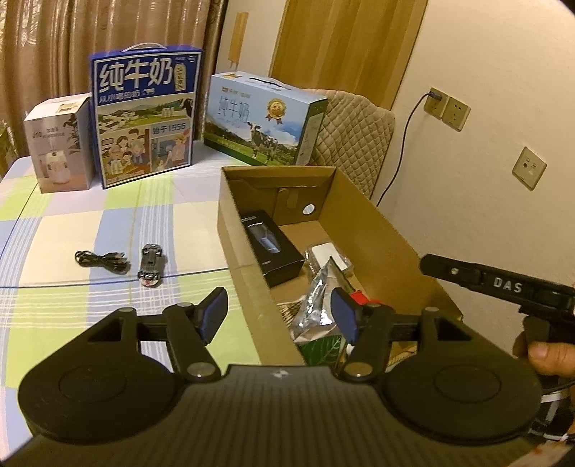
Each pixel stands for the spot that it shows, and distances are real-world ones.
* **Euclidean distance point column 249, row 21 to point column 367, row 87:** 483 mm.
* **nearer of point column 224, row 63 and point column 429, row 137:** Point column 429, row 137.
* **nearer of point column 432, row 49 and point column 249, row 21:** Point column 432, row 49.
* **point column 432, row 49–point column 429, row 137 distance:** 323 mm.
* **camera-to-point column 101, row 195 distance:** 460 mm.
